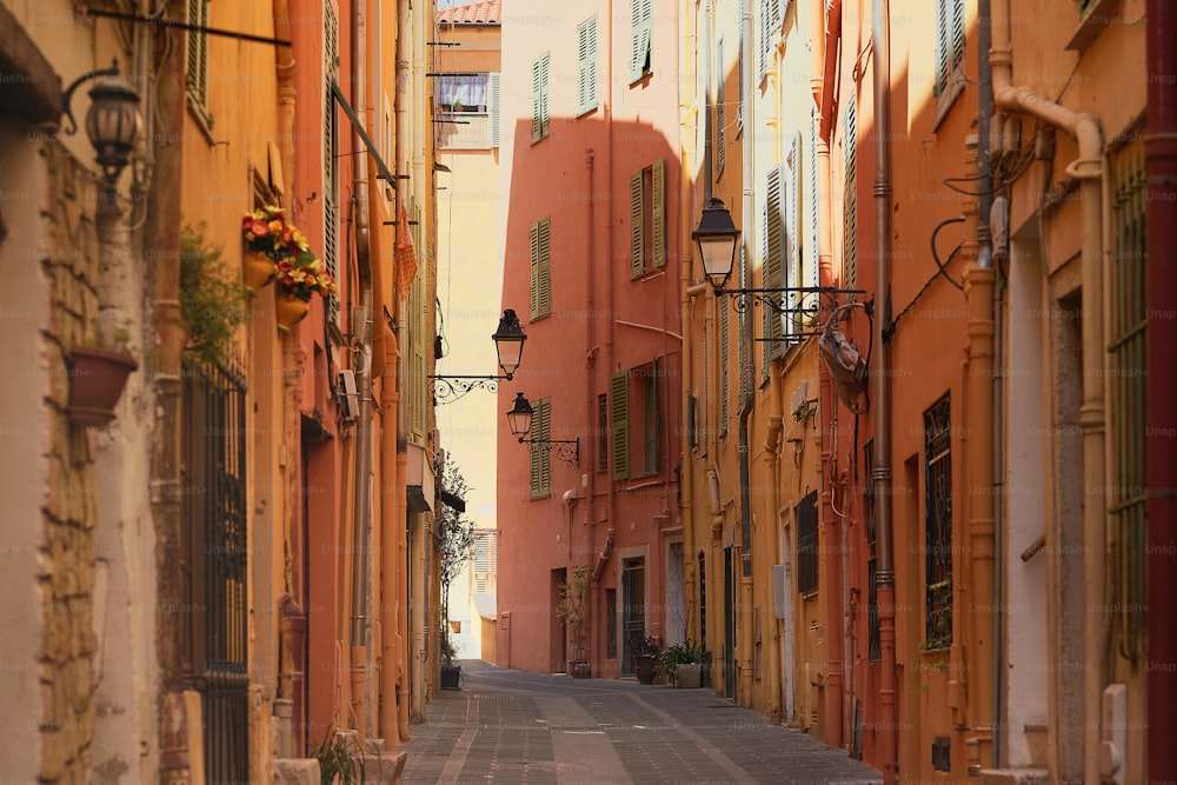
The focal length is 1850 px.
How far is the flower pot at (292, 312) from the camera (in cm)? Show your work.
Edges: (287, 293), (287, 332)
Physical size ≈ 20.3 cm
Apparent size = 332 − 293 = 39 px
Depth = focal length × physical size / apparent size = 1850 × 20.3 / 39 = 962.9 cm
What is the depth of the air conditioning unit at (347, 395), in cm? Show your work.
Edges: (342, 370), (355, 421)
Physical size ≈ 37.0 cm
Apparent size = √((355 − 342)² + (421 − 370)²) = 53 px
Depth = focal length × physical size / apparent size = 1850 × 37.0 / 53 = 1291.5 cm
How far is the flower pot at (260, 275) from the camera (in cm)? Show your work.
Edges: (255, 251), (255, 295)
Physical size ≈ 21.2 cm
Apparent size = 295 − 251 = 44 px
Depth = focal length × physical size / apparent size = 1850 × 21.2 / 44 = 891.4 cm
